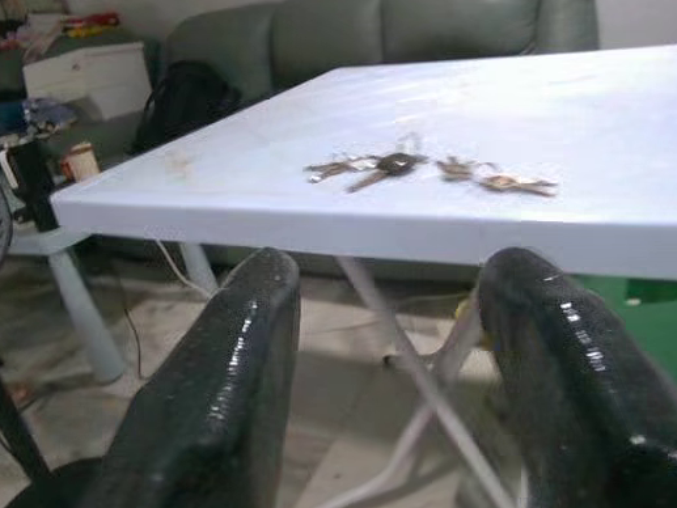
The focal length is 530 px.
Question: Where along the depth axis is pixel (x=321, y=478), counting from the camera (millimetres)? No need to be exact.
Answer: 1052 mm.

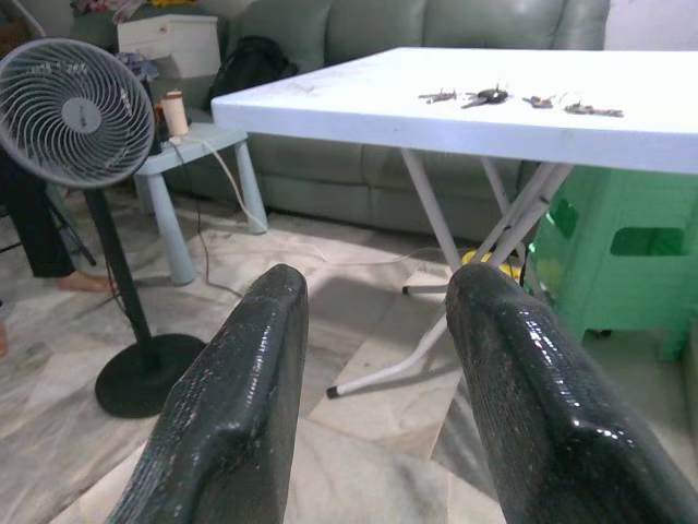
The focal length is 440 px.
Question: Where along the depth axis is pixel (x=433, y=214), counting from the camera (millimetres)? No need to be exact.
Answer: 795 mm.

